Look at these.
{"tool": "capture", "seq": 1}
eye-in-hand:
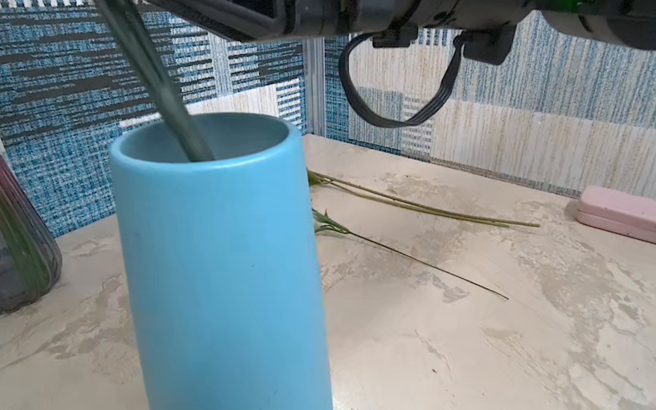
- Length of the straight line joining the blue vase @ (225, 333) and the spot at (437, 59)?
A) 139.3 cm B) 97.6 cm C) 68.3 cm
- C)
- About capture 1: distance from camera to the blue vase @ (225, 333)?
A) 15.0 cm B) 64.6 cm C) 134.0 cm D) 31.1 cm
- A)
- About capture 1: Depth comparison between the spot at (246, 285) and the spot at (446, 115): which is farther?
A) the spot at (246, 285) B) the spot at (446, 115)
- B)
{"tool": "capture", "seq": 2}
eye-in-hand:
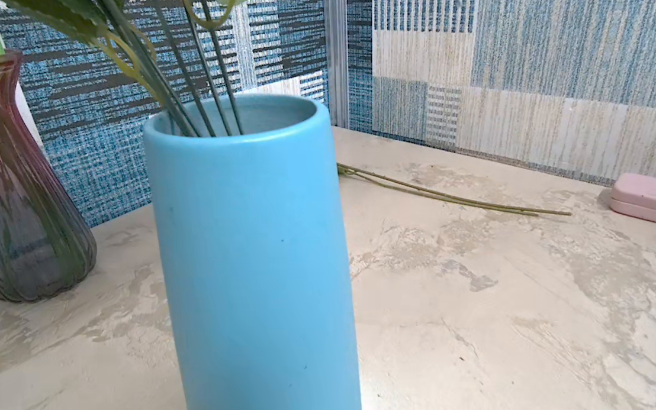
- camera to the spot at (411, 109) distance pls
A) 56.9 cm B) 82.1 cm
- B)
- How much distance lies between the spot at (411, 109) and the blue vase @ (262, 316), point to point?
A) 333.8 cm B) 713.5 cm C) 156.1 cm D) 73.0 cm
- D)
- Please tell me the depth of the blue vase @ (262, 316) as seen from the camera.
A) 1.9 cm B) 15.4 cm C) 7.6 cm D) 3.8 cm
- B)
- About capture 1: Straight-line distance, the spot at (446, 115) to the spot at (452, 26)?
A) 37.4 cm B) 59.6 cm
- B)
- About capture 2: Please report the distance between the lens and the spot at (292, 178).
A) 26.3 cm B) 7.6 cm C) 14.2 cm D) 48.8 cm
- C)
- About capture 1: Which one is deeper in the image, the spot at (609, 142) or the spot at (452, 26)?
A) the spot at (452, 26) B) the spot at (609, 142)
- B)
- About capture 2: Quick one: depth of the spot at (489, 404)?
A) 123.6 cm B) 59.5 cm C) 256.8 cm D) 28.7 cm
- D)
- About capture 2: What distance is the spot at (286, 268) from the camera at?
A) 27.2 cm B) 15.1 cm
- B)
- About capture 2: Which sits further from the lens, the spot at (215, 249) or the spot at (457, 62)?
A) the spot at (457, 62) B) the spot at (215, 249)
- A)
